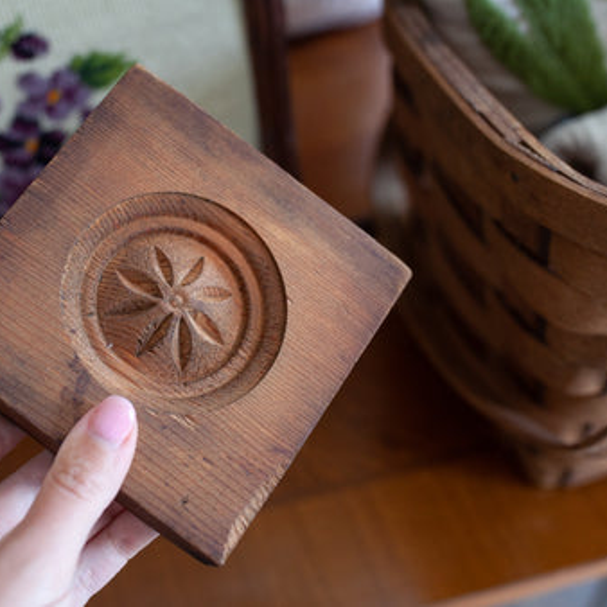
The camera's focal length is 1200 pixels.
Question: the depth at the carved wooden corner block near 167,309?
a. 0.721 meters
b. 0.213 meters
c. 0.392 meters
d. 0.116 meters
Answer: c

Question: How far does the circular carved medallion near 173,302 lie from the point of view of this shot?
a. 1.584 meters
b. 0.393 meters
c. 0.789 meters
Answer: b

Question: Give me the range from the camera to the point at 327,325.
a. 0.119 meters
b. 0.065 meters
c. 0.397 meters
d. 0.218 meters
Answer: c

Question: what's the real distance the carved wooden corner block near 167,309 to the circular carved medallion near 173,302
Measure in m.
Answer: 0.003 meters.

